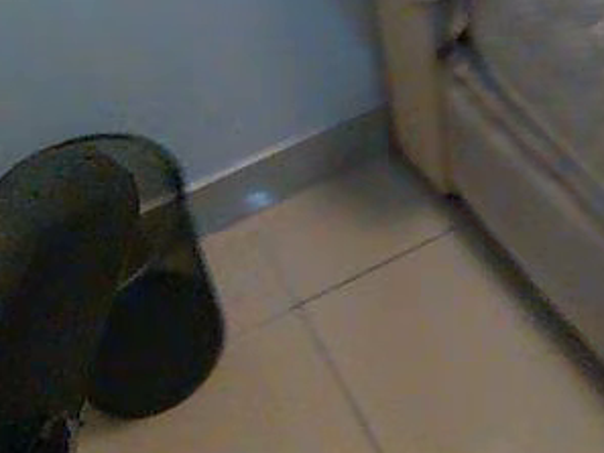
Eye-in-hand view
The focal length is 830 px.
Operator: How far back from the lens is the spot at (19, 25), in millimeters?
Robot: It's about 877 mm away.
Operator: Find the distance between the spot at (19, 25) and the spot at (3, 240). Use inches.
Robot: My estimate is 34.4 in.
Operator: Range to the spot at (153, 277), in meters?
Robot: That's 0.897 m.
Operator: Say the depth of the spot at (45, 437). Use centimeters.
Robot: I'd estimate 7.8 cm.
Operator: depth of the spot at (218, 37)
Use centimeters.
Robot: Close to 95.9 cm.
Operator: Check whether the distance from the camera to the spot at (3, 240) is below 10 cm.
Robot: Yes
